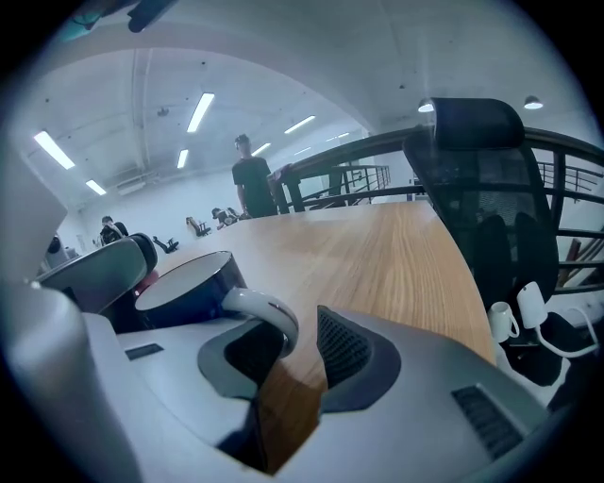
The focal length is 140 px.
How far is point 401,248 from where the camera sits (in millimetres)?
203

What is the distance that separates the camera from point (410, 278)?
0.14m

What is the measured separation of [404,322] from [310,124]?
543.6cm

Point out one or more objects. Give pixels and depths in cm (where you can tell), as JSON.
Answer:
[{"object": "dark blue cup", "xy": [179, 300]}, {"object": "white handle", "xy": [260, 305], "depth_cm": 8.1}, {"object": "black chair", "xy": [472, 188]}]

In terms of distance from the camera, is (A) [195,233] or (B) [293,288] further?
(A) [195,233]

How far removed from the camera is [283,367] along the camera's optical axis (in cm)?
10.2

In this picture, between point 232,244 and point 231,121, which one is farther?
point 231,121

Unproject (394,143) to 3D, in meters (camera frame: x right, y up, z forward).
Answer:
(0.366, 0.372, 0.441)

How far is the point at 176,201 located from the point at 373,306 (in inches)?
229.18

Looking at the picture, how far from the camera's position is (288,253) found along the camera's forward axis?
30.5 cm

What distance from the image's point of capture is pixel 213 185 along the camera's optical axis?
455.4cm

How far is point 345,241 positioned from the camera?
0.28 metres

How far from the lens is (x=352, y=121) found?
3.44 metres

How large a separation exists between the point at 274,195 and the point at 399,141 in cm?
79.1

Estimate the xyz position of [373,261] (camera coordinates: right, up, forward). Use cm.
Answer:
(10.5, -3.5, 19.5)

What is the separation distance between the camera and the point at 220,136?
3.31 metres

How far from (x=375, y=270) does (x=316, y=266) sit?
9.0 centimetres

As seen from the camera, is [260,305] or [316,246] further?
[316,246]
